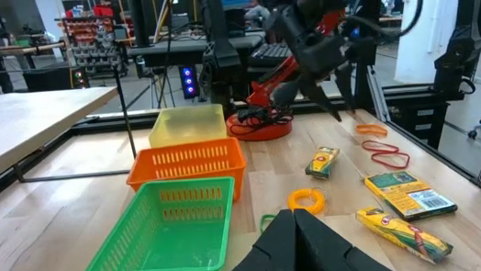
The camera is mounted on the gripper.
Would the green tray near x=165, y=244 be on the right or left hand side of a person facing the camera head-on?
right
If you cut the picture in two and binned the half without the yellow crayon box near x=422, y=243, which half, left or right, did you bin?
left
